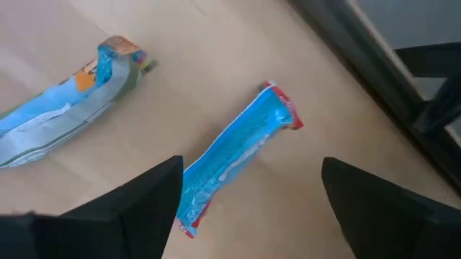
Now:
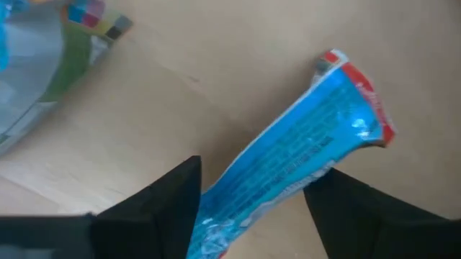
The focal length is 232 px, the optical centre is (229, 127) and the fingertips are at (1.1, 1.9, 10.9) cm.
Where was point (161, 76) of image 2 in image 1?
[172, 94]
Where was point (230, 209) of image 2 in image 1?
[212, 168]
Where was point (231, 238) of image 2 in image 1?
[213, 189]
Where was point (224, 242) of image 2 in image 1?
[208, 193]
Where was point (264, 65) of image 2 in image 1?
[230, 87]
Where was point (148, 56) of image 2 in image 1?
[165, 82]
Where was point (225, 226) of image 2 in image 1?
[210, 180]
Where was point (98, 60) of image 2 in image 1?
[138, 82]
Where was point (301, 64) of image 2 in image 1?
[251, 87]
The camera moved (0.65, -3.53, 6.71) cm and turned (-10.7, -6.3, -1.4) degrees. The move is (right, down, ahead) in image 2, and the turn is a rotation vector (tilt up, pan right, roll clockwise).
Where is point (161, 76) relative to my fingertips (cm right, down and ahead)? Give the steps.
In image 1: (172, 94)
Lens distortion: small
Without the rotation = (172, 94) rotated by (10.7, 6.3, 1.4) degrees = (198, 48)
Disparity in x = 198 − 161 = 37 px
Pixels from centre = 198 − 229 = -31 px
Depth = (focal length × move right − pixels from centre × move ahead) ÷ disparity = (232 × 0.65 − (-31) × 6.71) ÷ 37 = (150.8 − (-208.01)) ÷ 37 = 358.81 ÷ 37 = 9.7 cm
Right of the camera = (x − centre x) × depth ÷ focal length = (161 − 229) × 9.7 ÷ 232 = -2.8 cm
Down from the camera = (y − centre y) × depth ÷ focal length = (76 − 127) × 9.7 ÷ 232 = -2.1 cm
From the fingertips = (right, down, depth) − fingertips = (-2.8, -2.1, 9.7) − (1.1, 1.9, 10.9) = (-3.9, -4.0, -1.2) cm
Is that point where the fingertips would close? no
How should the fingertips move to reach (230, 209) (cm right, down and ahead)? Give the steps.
In image 1: (212, 168)
Lens distortion: small
Without the rotation = (212, 168) rotated by (10.7, 6.3, 1.4) degrees = (237, 124)
Disparity in y = 124 − 209 = -85 px
Pixels from centre = 124 − 127 = -3 px
Depth = (focal length × move down − pixels from centre × move ahead) ÷ disparity = (232 × (-3.53) − (-3) × 6.71) ÷ (-85) = (-818.96 − (-20.13)) ÷ (-85) = -798.83 ÷ (-85) = 9.4 cm
Right of the camera = (x − centre x) × depth ÷ focal length = (230 − 229) × 9.4 ÷ 232 = 0.0 cm
Down from the camera = (y − centre y) × depth ÷ focal length = (209 − 127) × 9.4 ÷ 232 = 3.3 cm
From the fingertips = (right, down, depth) − fingertips = (0.0, 3.3, 9.4) − (1.1, 1.9, 10.9) = (-1.1, 1.4, -1.5) cm
Is that point where the fingertips would close? yes
